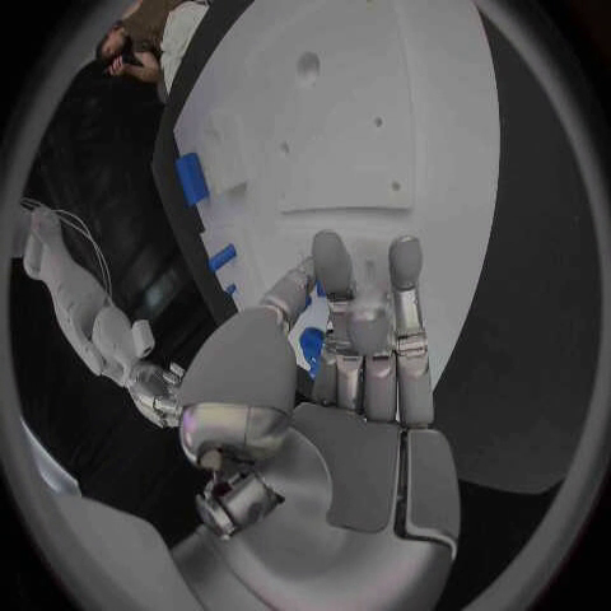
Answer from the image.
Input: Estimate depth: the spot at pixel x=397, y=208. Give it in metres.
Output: Around 0.10 m.
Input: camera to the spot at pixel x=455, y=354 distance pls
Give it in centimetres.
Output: Close to 13 cm.
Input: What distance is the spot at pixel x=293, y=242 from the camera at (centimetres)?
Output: I'd estimate 16 cm.
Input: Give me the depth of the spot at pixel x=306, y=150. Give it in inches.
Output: The spot at pixel x=306, y=150 sits about 4 in away.
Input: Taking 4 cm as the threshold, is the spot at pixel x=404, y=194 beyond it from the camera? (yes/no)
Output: yes
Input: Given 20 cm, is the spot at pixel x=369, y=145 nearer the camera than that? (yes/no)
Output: yes
